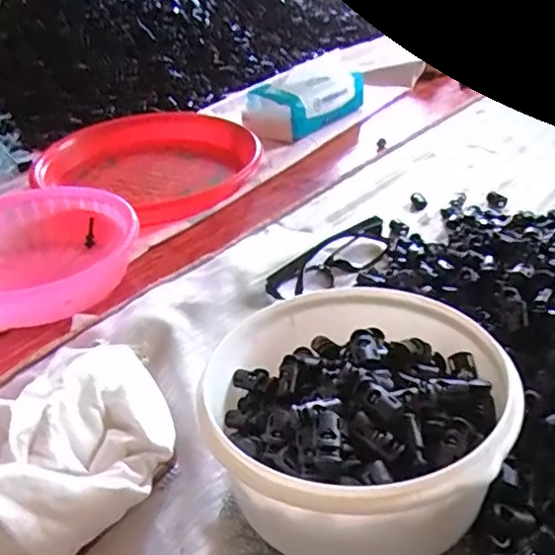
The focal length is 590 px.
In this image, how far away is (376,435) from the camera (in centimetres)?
28.2

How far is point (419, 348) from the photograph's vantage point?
1.138ft

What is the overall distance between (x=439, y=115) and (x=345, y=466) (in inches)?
25.92

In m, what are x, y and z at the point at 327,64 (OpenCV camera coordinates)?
(0.069, -0.294, 0.816)

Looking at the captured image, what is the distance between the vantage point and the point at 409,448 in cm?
28.1

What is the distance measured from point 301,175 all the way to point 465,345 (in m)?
0.394

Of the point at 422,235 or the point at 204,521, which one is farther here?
the point at 422,235

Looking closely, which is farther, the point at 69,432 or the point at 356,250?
the point at 356,250

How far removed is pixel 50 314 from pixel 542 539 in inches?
15.08

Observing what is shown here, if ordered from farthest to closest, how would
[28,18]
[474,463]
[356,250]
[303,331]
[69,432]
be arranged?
1. [28,18]
2. [356,250]
3. [303,331]
4. [69,432]
5. [474,463]

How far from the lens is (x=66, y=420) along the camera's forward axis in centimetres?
32.5

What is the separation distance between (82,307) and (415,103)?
0.583m

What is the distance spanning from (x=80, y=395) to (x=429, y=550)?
0.667 ft

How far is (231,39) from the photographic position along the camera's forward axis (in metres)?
1.023

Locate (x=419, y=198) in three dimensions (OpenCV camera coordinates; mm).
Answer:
(145, -82, 605)

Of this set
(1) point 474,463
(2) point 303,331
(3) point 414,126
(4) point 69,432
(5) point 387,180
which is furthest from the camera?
(3) point 414,126

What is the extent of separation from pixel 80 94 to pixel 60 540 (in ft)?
2.477

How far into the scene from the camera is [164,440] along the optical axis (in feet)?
1.139

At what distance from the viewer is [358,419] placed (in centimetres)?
28.7

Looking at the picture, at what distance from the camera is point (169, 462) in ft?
1.182

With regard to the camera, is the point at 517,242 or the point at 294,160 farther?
the point at 294,160

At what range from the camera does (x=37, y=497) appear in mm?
286

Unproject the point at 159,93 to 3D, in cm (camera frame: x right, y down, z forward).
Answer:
(-18.3, -28.6, 91.7)
